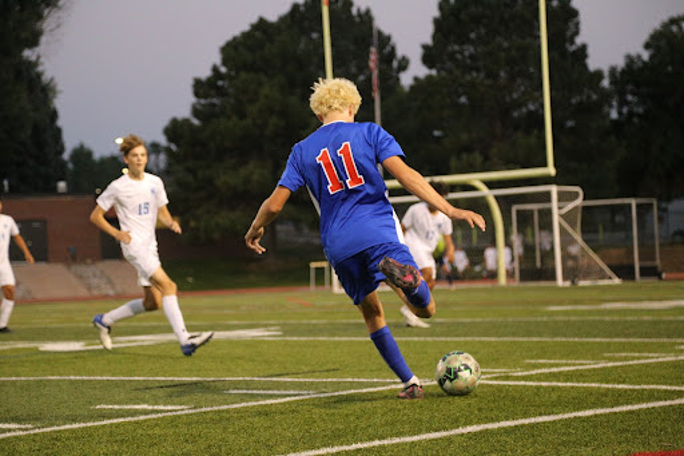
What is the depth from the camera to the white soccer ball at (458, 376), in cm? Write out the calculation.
Opposite edges: (435, 373), (481, 373)
Physical span across the view ≈ 29.3 cm
Apparent span = 481 − 435 = 46 px
Focal length ≈ 970 px
Distance from the camera = focal length × physical span / apparent span = 970 × 29.3 / 46 = 617.8 cm
